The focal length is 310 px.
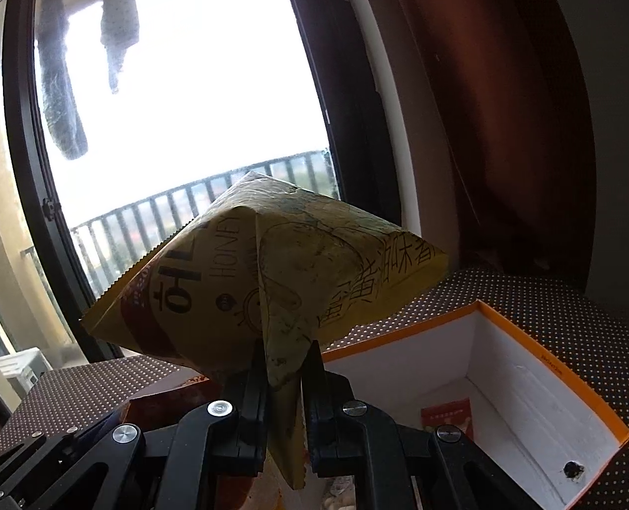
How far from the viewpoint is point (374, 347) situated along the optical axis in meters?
0.278

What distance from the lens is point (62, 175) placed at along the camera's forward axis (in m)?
0.561

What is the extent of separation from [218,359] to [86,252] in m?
0.762

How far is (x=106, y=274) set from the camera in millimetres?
672

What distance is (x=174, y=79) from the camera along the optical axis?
0.574 metres

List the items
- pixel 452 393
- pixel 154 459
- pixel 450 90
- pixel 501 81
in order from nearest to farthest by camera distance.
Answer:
pixel 154 459
pixel 452 393
pixel 501 81
pixel 450 90

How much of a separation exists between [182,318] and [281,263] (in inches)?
1.69

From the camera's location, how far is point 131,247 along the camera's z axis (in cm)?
67.2

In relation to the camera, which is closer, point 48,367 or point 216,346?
point 216,346

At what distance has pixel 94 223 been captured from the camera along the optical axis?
2.053 ft

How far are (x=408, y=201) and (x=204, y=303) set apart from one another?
0.601 m

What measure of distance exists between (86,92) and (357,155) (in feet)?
2.209

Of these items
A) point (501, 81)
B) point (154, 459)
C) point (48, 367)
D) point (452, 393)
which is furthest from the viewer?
point (48, 367)

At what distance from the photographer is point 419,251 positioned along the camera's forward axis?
0.408 feet

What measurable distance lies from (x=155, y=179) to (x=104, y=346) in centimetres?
46.7

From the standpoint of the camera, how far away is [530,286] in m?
0.503

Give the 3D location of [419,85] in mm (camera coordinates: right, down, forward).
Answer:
(212, -336, 523)

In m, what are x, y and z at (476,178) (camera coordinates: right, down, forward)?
(0.309, -0.148, 0.520)

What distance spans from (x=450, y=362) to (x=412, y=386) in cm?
5.0

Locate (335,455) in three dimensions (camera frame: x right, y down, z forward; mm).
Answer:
(6, 48, 64)

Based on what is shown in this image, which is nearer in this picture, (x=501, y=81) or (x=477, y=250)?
(x=501, y=81)

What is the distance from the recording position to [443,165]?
58.4 cm

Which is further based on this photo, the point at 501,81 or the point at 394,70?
the point at 394,70
